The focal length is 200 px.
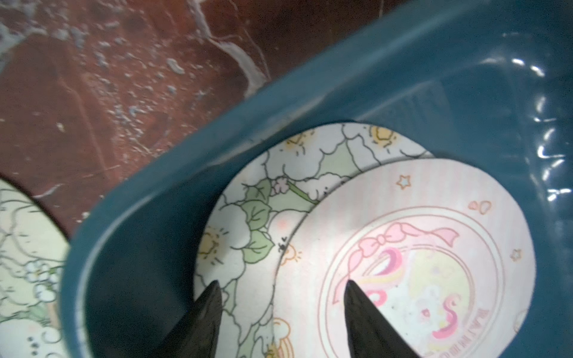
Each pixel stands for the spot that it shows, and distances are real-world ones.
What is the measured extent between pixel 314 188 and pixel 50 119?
15.7cm

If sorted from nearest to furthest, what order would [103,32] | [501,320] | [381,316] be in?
[381,316], [103,32], [501,320]

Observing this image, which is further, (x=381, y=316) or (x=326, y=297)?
(x=326, y=297)

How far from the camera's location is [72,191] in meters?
0.12

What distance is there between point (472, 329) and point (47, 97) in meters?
0.30

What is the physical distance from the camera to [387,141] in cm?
11.7

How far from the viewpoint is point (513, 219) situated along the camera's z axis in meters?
0.12

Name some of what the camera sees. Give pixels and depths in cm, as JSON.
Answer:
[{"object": "pink bow coaster", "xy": [418, 248], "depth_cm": 12.4}, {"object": "green floral coaster", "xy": [257, 201], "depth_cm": 11.6}]

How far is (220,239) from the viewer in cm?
11.4

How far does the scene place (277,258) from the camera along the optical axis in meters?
0.12

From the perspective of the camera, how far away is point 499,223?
0.12 metres

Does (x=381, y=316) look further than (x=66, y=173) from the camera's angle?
No

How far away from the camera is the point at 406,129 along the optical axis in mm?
116

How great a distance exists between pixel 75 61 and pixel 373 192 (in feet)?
0.60

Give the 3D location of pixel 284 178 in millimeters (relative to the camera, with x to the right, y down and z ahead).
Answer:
(2, 1, 116)

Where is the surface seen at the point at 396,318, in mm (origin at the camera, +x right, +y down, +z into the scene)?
(75, 86, 131)

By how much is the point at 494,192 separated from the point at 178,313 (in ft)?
0.62

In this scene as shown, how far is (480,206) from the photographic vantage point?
12.1 cm
